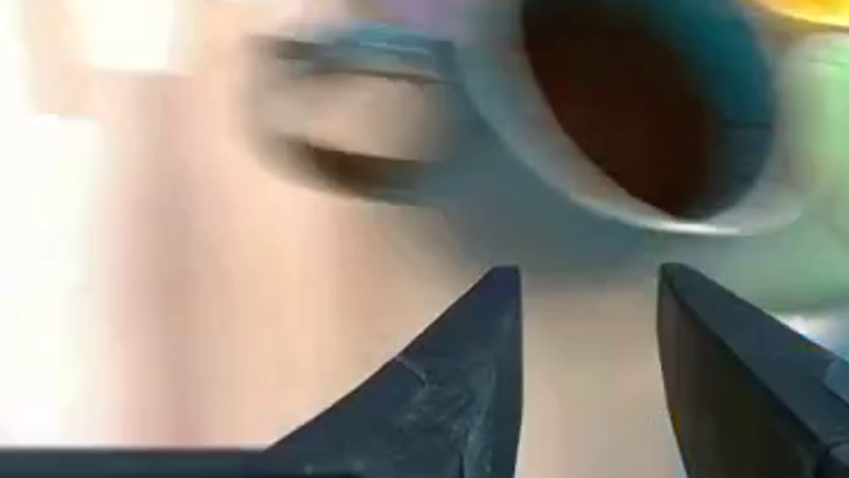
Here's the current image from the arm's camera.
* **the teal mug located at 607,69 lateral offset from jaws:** 1.5 cm right
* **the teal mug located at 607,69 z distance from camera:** 24.2 cm
